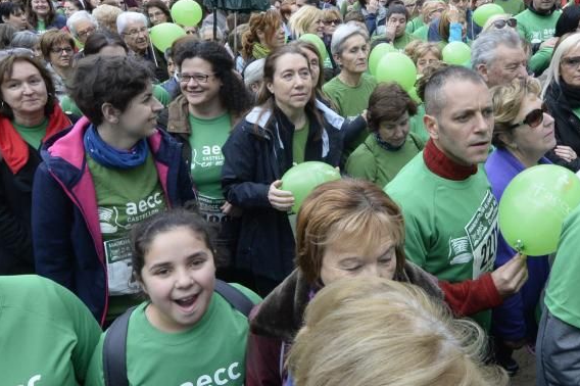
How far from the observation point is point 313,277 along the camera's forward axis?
1.80 meters

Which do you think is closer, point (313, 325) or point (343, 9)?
point (313, 325)

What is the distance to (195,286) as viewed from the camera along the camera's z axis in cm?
185

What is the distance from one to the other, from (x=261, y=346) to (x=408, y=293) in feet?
2.71

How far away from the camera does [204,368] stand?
1.90 metres

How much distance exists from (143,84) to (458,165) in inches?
61.9

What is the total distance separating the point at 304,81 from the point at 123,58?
3.18ft

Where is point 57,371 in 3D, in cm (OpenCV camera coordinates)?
(-75, 58, 178)

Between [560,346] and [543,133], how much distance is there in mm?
1272

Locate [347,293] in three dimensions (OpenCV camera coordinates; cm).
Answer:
(14, 23, 118)

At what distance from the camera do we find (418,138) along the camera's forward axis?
3.28 m

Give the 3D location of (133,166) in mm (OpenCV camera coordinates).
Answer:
(-800, -142, 2733)

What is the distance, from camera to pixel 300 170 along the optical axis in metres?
2.63

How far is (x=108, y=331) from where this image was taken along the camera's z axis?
1.93 meters

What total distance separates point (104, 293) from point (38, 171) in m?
0.74

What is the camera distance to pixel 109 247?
2781mm

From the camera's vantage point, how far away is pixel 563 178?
206 cm

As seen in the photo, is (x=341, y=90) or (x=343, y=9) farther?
(x=343, y=9)

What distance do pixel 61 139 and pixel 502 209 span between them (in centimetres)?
216

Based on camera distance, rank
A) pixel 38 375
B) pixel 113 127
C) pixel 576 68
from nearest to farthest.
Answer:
pixel 38 375 < pixel 113 127 < pixel 576 68

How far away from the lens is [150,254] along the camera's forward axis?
73.7 inches

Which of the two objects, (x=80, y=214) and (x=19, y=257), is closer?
(x=80, y=214)

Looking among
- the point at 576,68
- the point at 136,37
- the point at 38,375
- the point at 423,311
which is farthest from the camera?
the point at 136,37
